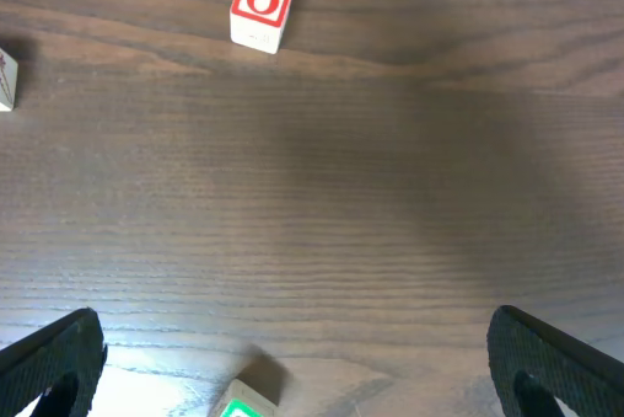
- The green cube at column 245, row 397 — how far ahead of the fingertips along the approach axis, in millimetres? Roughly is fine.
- approximately 66 mm
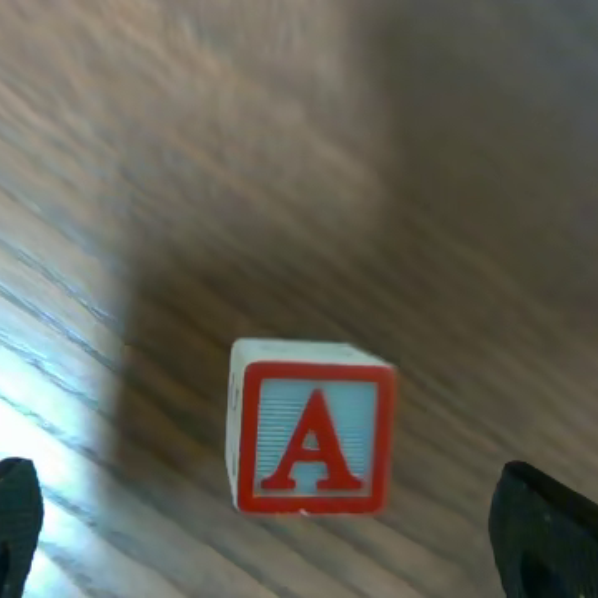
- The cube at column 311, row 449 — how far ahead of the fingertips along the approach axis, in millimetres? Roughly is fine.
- approximately 8 mm
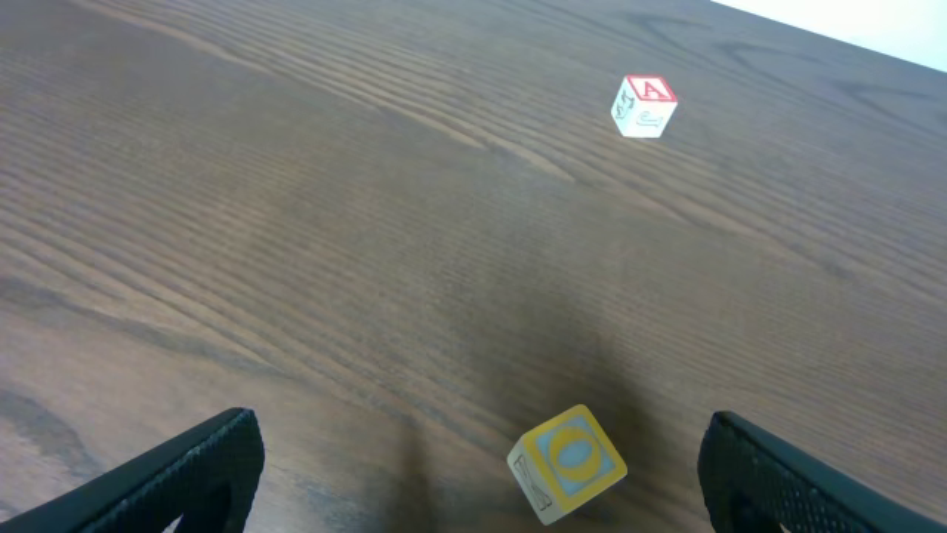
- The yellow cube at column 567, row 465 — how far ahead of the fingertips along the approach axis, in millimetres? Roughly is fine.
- approximately 51 mm
